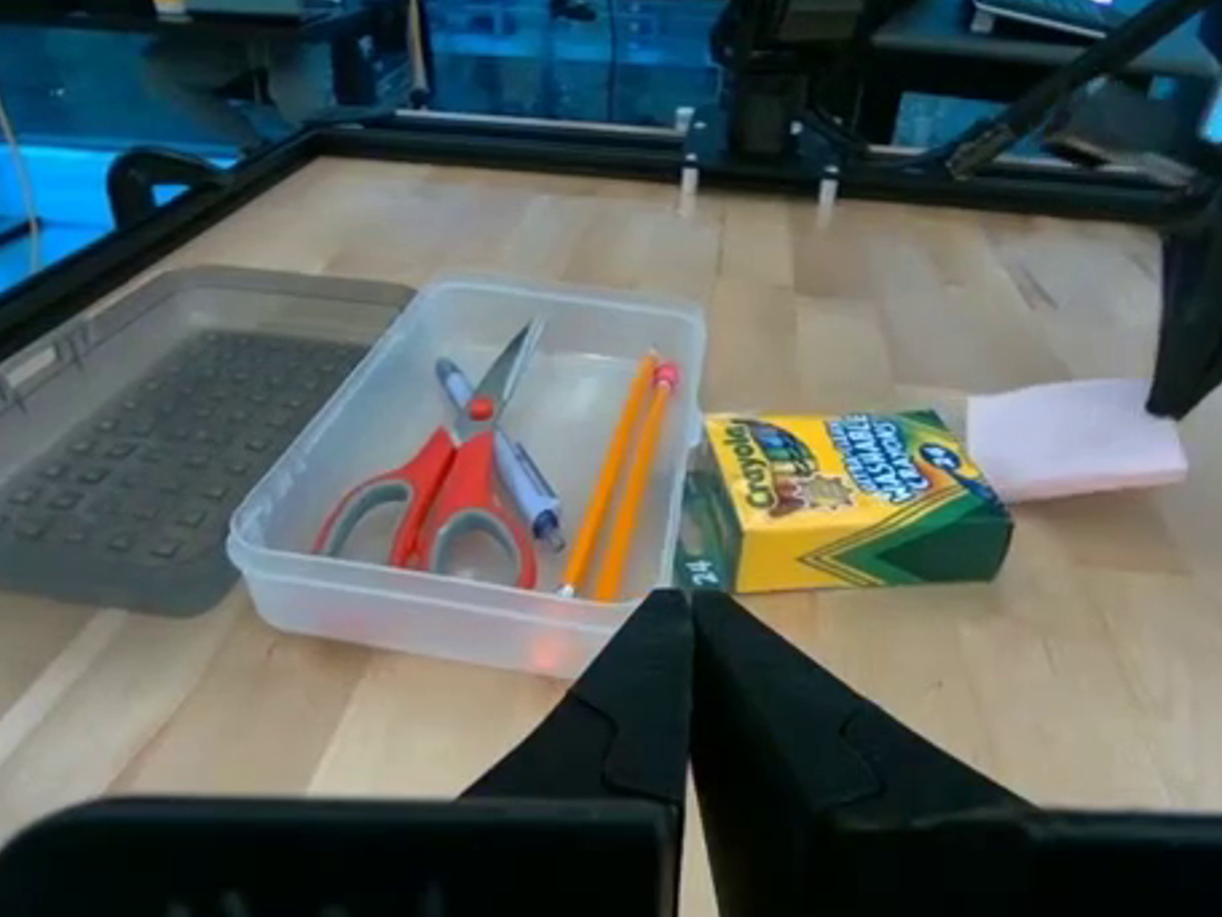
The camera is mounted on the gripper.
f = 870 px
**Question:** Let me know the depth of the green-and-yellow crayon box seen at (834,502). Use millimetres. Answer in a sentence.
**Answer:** The estimated depth of the green-and-yellow crayon box seen at (834,502) from the camera is 301 millimetres.

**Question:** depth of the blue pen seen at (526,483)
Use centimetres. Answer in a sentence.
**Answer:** Relative to the camera, the blue pen seen at (526,483) sits at a depth of 31.8 centimetres.

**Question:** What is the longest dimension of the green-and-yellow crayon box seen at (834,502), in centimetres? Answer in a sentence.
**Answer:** Based on the photo, the length of the green-and-yellow crayon box seen at (834,502) is estimated at 11.1 centimetres.

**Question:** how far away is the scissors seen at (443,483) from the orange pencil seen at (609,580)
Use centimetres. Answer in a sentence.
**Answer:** Measured point to point, the orange pencil seen at (609,580) and the scissors seen at (443,483) are 7.7 centimetres apart.

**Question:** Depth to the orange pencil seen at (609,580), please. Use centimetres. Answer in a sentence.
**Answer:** Looking through the camera, the orange pencil seen at (609,580) is about 28.9 centimetres away.

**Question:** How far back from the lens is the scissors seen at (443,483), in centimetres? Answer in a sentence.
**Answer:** Measured from the camera, the scissors seen at (443,483) is 32.3 centimetres away.

